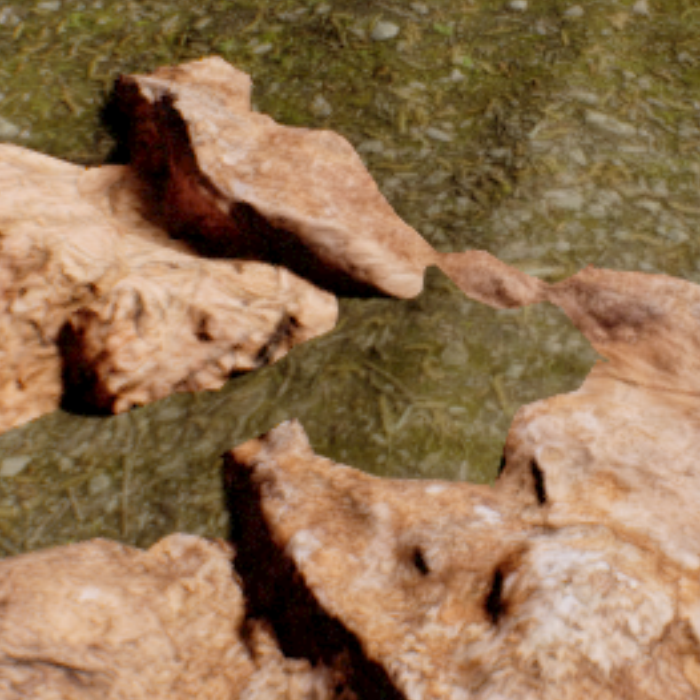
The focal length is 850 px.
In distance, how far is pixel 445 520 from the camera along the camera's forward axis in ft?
68.4

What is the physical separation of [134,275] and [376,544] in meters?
12.9

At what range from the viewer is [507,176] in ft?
99.6

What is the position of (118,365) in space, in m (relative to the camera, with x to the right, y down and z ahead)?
(-6.50, 0.23, 27.51)

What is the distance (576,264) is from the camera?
27040 millimetres

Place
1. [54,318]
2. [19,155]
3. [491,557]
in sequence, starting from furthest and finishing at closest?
[19,155] → [54,318] → [491,557]

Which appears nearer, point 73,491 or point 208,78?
point 73,491

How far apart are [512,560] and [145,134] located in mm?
23786

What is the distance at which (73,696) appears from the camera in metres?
18.5

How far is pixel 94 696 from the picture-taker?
18.8 meters

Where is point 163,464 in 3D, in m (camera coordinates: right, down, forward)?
(-4.85, 2.94, 26.08)

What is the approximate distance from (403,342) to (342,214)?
18.0 feet

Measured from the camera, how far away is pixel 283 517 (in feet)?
73.1

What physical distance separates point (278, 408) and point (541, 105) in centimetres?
1623

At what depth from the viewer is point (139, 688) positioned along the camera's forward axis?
19453 mm

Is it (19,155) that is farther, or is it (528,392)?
(19,155)

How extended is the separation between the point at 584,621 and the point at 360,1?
31175 millimetres

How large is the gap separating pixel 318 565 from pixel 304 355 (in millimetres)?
8208

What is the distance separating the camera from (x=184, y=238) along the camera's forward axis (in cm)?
3145

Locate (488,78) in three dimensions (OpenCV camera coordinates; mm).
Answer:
(5822, -11544, 34619)

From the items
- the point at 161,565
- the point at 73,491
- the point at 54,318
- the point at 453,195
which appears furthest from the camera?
the point at 453,195

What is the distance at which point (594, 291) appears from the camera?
85.3 ft
